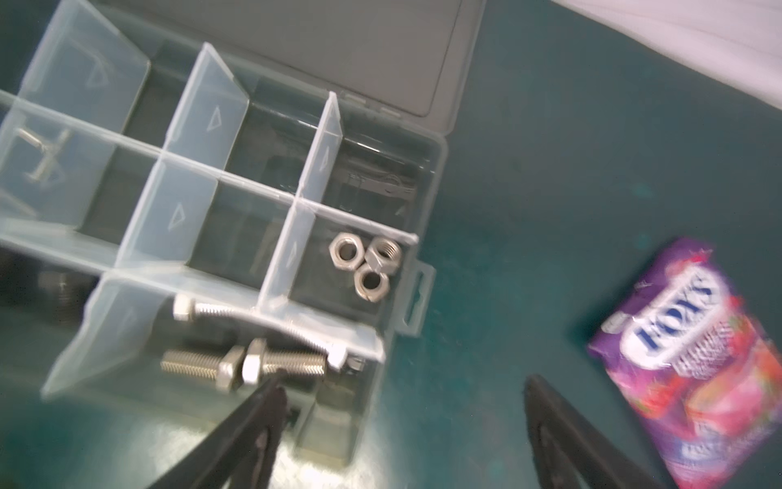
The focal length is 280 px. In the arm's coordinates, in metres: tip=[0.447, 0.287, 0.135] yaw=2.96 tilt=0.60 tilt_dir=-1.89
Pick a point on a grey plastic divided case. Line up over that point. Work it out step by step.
Grey plastic divided case: at (279, 271)
Going straight down, the gripper lands at: (389, 343)
Error right in the picture ~ -0.064 m
Error up in the picture ~ 0.040 m
Picture right, in the arm's axes = (cos(yaw), sin(yaw)) = (cos(2.96), sin(2.96)) = (-0.984, 0.181)
Picture up, in the arm's axes = (-sin(yaw), cos(yaw)) = (-0.181, -0.984)
Move = error right * picture right + error up * picture up = -0.064 * (-0.984, 0.181) + 0.040 * (-0.181, -0.984) = (0.056, -0.051) m
Goal = tip + move = (0.447, 0.287) + (0.056, -0.051) = (0.503, 0.236) m
Length of the move = sqrt(0.056**2 + (-0.051)**2) = 0.076 m
Lined up already (within 0.02 m)? 0.076 >= 0.02, so no
